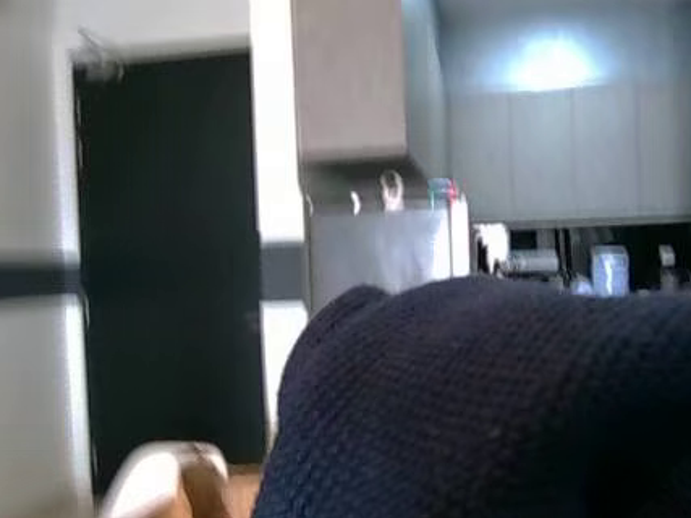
Is the point at (563, 437) more distant from the camera than 3 centimeters? Yes or no? Answer: Yes.
Can you tell how far the point at (387, 399) is from the camera? Reply in plain English. Answer: 7.6 centimeters, roughly.
Calculate the distance from the point at (638, 327) to the point at (563, 437). Reply in plain English. Answer: It comes to 1.5 centimeters.
Find the distance between the point at (436, 415) and the camera. Reply in plain English. Answer: About 7.1 centimeters from the camera.
What's the 3D distance the point at (484, 335) to the point at (546, 465)? Reply in plain English. Answer: Around 1.6 centimeters.
I want to know how far the point at (484, 335) is from the camera. Reply in plain English. Answer: The depth is 7.5 centimeters.
